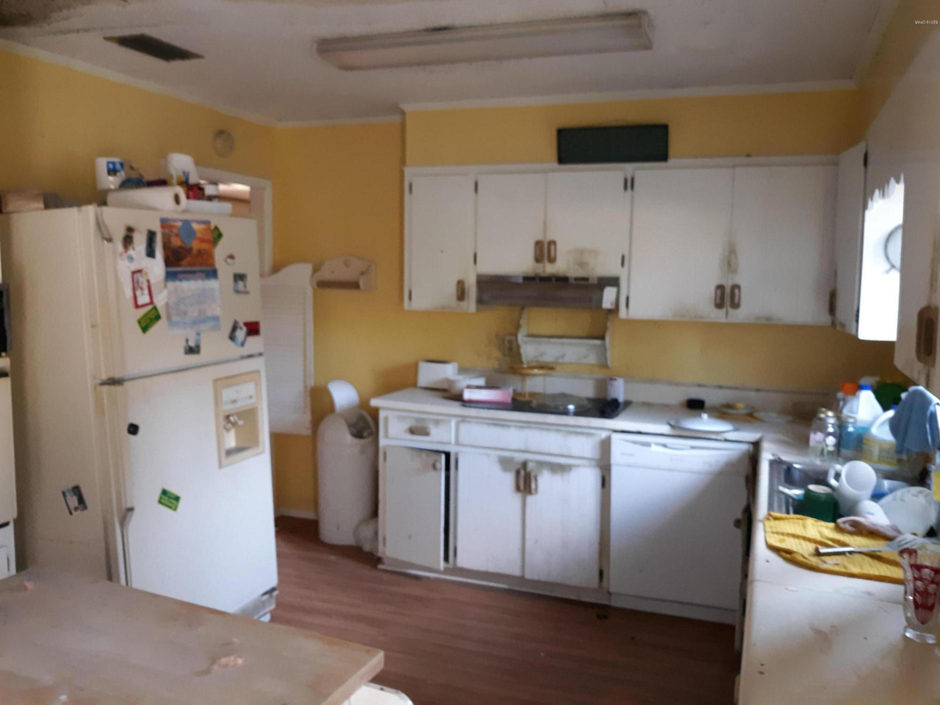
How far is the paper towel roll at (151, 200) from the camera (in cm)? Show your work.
Endpoints: (106, 199), (187, 199)
True span ~ 31.5 cm
Span in the image = 187 - 106 = 81 px
Focal length ~ 760 px
Distance from the camera = focal length * true span / span in the image = 760 * 31.5 / 81 = 295.6 cm
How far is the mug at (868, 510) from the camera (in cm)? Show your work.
Endpoints: (852, 511), (890, 524)
True span ~ 12.1 cm
Span in the image = sqrt((890 - 852)**2 + (524 - 511)**2) = 40 px
Distance from the camera = focal length * true span / span in the image = 760 * 12.1 / 40 = 229.9 cm
